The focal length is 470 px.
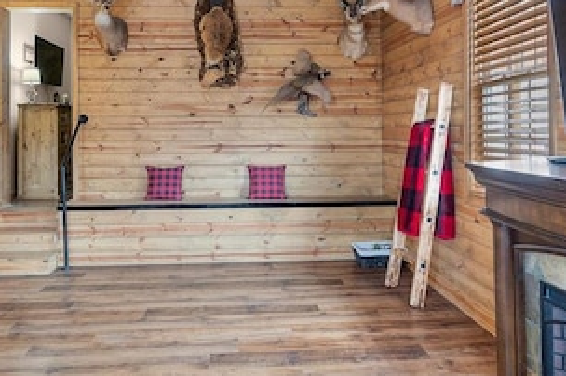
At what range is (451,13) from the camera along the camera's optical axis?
3.34 meters

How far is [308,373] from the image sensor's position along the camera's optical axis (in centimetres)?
264

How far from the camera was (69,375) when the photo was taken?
2.60 m

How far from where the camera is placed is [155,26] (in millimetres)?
4850

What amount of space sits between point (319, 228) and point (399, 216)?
94 cm

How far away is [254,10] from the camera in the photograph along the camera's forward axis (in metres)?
4.94

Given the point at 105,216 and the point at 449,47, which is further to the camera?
the point at 105,216

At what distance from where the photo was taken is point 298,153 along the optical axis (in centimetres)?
522

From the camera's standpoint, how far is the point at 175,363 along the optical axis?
8.93 ft

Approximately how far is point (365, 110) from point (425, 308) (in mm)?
2415

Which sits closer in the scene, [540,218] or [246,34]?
[540,218]

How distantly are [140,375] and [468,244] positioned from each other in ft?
7.33

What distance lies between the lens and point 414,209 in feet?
12.8

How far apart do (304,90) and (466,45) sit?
2052mm

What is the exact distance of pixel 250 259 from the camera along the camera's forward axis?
4.74 meters

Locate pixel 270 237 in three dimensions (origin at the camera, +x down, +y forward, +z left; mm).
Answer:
(448, 4750, 127)

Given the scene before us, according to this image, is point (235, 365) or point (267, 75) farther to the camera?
point (267, 75)

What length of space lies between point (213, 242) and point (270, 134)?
1.33 metres

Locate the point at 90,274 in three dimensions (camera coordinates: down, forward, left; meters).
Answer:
(0.74, 4.31, 1.73)

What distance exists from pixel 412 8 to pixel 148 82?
2826 millimetres

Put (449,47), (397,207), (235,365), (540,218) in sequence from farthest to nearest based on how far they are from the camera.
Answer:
1. (397,207)
2. (449,47)
3. (235,365)
4. (540,218)

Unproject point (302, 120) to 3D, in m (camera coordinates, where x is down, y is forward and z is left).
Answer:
(-0.79, 5.19, -0.21)

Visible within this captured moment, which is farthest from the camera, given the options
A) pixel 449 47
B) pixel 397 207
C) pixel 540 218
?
pixel 397 207
